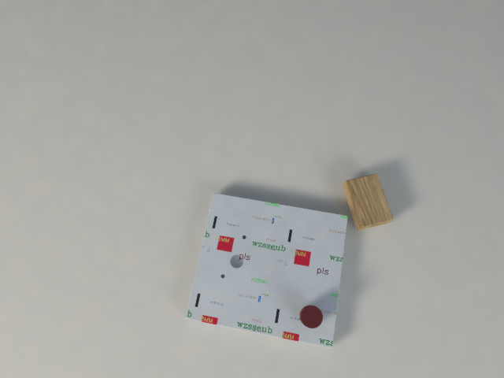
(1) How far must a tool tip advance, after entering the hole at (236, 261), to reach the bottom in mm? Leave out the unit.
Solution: 5
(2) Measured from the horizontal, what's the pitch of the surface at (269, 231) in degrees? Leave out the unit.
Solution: 0
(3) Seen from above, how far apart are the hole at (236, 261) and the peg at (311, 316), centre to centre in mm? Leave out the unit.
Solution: 91
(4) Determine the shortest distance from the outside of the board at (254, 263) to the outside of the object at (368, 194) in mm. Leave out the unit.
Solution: 8
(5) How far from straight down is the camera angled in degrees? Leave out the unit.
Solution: 17
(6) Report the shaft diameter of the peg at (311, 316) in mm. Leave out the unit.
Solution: 21
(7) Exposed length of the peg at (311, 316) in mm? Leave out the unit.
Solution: 15
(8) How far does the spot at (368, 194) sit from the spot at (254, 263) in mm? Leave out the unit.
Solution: 140
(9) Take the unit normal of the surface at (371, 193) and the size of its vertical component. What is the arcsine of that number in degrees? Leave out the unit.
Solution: 90
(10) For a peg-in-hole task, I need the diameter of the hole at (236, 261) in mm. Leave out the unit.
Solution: 14
